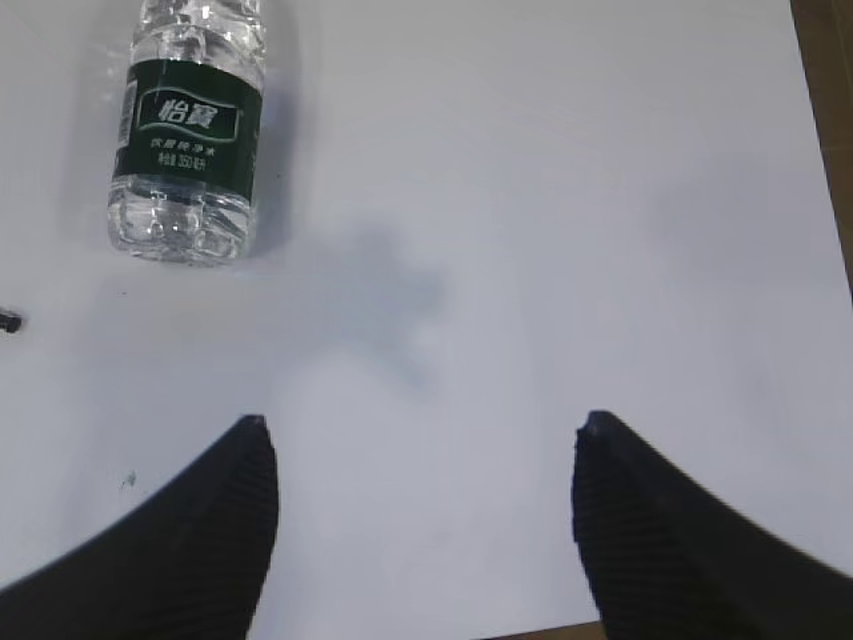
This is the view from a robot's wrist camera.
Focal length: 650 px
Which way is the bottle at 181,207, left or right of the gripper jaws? Left
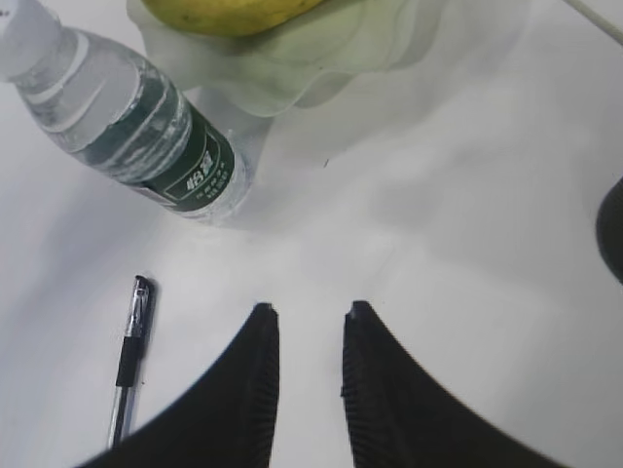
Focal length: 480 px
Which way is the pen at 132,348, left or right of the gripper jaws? Left
